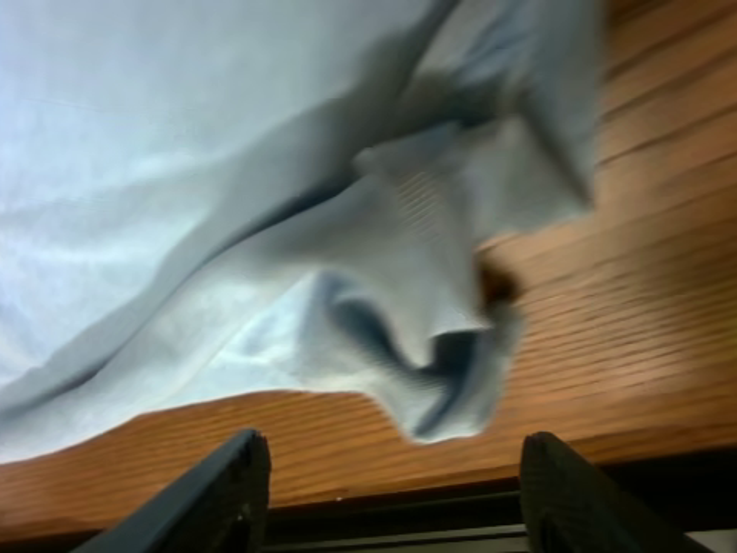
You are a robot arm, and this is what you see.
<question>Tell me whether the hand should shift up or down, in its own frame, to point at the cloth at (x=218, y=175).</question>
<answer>The gripper should go up.</answer>
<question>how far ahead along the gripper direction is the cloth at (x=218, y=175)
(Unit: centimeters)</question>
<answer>5.1 centimeters in the pointing direction.</answer>
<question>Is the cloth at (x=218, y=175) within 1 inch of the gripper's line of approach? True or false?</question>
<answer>False.</answer>
